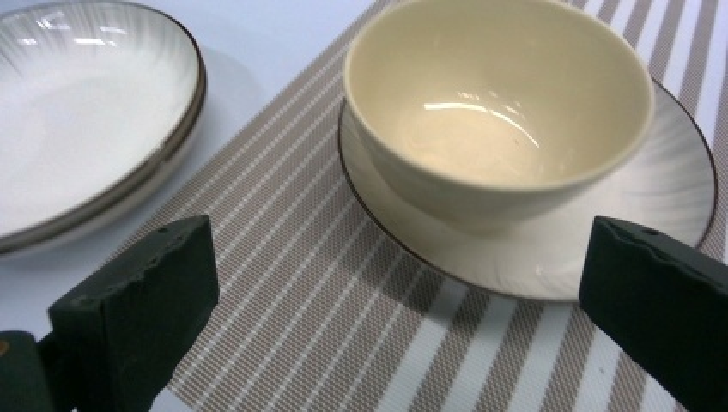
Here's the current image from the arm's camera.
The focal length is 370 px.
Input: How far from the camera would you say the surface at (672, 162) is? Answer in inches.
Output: The camera is separated from the surface at (672, 162) by 7in.
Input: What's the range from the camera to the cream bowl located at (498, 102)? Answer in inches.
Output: Relative to the camera, the cream bowl located at (498, 102) sits at a depth of 8in.
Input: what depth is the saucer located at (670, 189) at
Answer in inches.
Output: The saucer located at (670, 189) lies at roughly 7in from the camera.
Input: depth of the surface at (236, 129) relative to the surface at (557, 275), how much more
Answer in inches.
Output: In this image, the surface at (236, 129) is behind the surface at (557, 275) by roughly 3in.
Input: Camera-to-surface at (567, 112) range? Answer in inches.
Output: In this image, the depth of the surface at (567, 112) is roughly 7in.
